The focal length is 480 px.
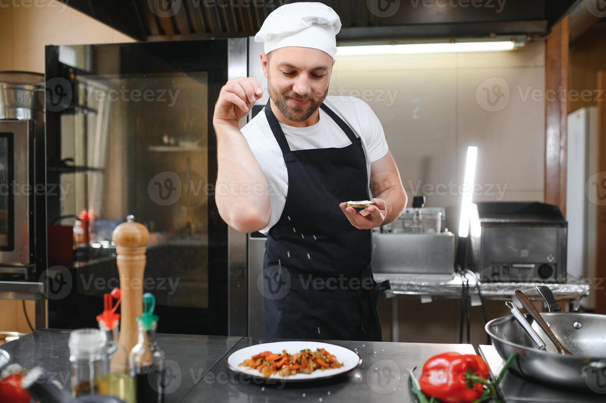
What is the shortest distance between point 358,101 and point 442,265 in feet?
3.71

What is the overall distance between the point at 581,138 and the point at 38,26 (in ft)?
16.2

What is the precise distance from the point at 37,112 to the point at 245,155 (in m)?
1.97

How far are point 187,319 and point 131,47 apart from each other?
1.36 metres

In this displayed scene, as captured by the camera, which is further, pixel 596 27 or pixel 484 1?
pixel 596 27

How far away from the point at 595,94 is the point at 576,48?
0.75 m

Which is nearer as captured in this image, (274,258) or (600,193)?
(274,258)

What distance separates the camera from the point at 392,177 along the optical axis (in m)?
1.89

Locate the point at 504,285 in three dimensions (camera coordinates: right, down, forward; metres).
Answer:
(1.01, 0.42, 2.43)

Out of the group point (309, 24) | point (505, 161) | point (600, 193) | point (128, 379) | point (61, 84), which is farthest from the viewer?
point (600, 193)

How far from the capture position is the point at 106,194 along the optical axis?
2.44 meters

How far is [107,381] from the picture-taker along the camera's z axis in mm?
800

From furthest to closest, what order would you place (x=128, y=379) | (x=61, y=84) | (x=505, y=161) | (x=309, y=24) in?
(x=505, y=161) → (x=61, y=84) → (x=309, y=24) → (x=128, y=379)

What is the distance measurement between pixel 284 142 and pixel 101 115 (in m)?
1.19

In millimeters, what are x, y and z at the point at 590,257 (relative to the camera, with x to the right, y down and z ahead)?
(2905, 564, 4898)

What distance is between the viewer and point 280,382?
3.27 feet

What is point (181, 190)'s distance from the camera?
7.77ft

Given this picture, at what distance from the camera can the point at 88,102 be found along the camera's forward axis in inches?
96.0

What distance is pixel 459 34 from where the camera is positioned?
9.05 ft

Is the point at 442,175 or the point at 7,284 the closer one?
the point at 7,284

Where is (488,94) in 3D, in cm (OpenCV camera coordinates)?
(117, -67, 304)

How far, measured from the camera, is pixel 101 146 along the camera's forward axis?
2.44 metres

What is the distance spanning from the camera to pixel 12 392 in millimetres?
743
